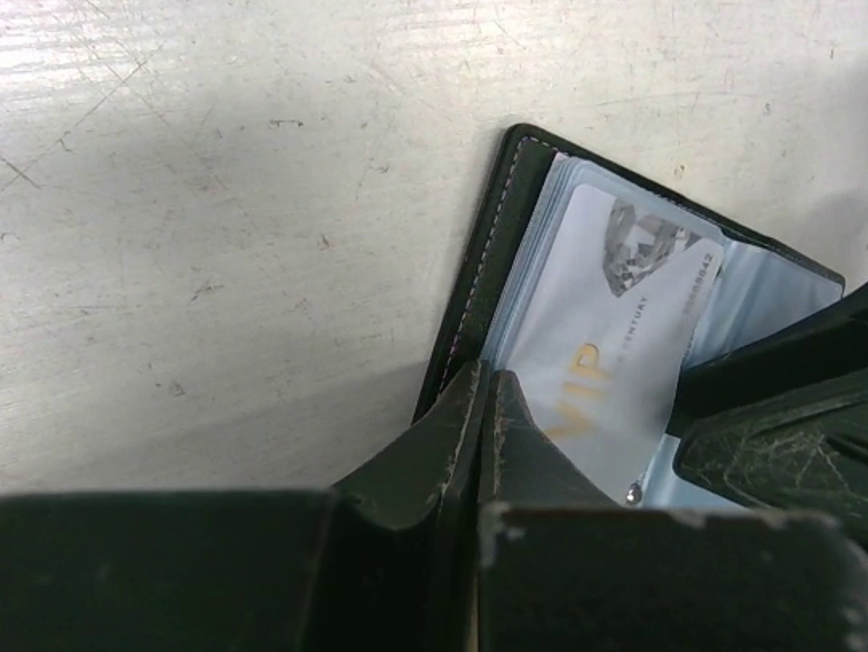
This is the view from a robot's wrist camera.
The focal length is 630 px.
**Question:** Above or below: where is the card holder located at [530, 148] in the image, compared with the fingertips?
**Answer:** above

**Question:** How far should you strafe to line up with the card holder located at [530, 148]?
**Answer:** right by 9 mm

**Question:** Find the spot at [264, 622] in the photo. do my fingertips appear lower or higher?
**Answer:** higher

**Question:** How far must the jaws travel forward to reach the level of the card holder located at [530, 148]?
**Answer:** 41 mm

